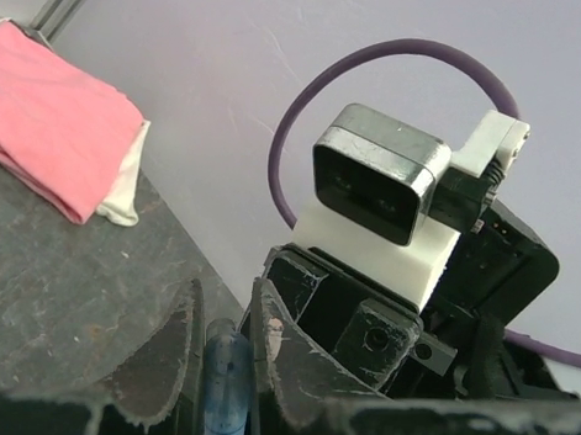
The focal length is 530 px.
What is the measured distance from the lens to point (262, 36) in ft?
2.259

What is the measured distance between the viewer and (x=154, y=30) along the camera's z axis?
0.732 meters

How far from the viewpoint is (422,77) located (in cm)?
64.0

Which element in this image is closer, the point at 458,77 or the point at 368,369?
the point at 368,369

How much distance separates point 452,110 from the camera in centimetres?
63.6

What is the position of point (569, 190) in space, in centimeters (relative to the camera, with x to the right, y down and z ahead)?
(30.1, -2.9, 60.9)

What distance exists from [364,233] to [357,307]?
3.0cm

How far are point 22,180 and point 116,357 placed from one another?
0.656ft

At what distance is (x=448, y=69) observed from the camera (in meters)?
0.631

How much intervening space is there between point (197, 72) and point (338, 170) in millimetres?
577

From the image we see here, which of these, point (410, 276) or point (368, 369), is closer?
point (368, 369)

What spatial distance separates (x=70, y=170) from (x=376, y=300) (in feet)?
1.416

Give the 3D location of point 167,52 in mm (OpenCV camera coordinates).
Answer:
(-172, -229, 729)

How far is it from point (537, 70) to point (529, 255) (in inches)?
16.38

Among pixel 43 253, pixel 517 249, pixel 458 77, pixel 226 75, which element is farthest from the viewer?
pixel 226 75

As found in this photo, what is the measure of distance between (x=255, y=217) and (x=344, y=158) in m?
0.537

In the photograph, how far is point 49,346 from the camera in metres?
0.405

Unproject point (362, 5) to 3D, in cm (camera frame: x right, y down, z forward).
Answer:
(8.4, -25.3, 65.0)

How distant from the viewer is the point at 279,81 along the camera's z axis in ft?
2.258

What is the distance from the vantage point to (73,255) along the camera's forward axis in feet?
1.624

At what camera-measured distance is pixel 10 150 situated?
48.1cm

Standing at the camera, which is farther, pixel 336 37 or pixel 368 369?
pixel 336 37

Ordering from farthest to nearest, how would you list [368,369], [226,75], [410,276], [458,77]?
[226,75], [458,77], [410,276], [368,369]
